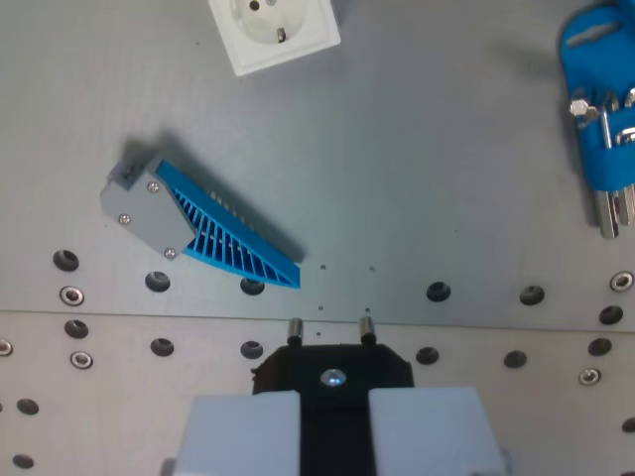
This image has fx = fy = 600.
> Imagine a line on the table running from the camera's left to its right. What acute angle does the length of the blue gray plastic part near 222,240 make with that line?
44 deg
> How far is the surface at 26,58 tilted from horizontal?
0 deg
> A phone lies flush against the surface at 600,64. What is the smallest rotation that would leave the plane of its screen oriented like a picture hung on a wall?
79 deg
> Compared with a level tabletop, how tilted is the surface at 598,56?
10 deg
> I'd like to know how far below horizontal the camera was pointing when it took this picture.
62 deg
